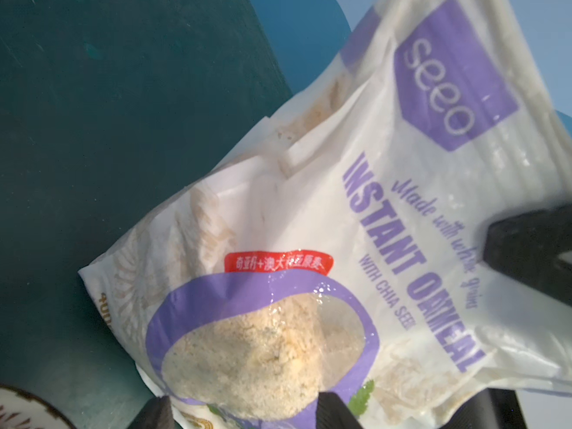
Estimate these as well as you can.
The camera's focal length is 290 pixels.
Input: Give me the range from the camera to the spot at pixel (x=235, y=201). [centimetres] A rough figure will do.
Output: ~10 cm
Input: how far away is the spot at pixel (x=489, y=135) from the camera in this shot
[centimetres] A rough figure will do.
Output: ~9 cm
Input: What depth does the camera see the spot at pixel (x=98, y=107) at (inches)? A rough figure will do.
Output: ~8 in
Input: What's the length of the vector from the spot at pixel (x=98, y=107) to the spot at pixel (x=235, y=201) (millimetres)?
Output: ~170 mm
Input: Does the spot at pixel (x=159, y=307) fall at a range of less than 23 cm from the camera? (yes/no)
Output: yes
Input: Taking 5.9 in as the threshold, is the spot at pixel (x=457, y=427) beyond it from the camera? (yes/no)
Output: yes
